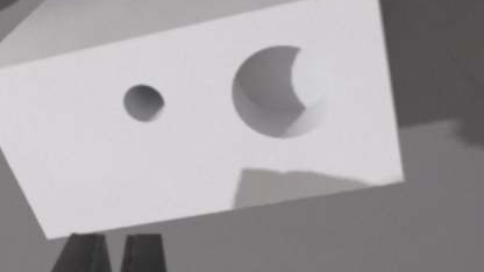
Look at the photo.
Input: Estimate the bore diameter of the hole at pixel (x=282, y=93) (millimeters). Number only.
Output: 22
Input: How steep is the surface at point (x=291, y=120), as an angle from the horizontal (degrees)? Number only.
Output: 90
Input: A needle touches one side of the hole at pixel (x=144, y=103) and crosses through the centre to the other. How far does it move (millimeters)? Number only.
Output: 9
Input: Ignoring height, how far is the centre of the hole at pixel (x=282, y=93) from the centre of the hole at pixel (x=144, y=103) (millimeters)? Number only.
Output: 30
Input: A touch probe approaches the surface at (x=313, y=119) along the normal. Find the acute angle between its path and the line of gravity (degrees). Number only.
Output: 90
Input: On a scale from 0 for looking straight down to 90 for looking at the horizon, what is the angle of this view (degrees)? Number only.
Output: 30
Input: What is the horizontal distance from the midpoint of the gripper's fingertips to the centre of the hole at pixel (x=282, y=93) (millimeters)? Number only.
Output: 38
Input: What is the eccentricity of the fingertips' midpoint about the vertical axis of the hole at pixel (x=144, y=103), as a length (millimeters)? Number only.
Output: 19
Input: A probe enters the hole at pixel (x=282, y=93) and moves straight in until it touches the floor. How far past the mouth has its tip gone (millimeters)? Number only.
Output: 12
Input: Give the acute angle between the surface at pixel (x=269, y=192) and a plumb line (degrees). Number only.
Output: 90
